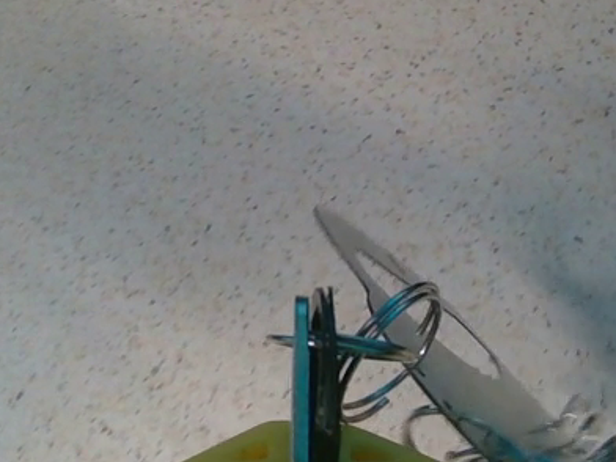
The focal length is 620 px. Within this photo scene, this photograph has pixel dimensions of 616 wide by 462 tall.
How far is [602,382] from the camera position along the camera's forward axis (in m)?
0.260

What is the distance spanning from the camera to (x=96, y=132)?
415 mm

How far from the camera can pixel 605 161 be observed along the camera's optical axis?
0.985 feet

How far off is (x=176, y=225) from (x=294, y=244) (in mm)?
76

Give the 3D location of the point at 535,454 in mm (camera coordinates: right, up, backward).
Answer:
(94, -92, -253)

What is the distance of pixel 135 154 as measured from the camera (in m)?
0.395

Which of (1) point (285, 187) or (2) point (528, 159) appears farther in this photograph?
(1) point (285, 187)

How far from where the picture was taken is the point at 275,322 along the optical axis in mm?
316

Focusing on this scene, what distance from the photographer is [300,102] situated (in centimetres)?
37.2

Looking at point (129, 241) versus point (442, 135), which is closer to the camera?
point (442, 135)

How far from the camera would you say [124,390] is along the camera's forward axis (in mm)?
325

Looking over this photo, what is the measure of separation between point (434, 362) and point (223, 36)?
261 mm

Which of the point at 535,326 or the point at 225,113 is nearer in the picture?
the point at 535,326

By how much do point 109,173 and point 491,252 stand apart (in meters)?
0.241

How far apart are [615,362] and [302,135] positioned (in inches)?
7.92

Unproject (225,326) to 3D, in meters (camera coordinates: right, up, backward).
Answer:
(-0.043, -0.050, -0.324)

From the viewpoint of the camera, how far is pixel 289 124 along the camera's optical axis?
0.368 metres
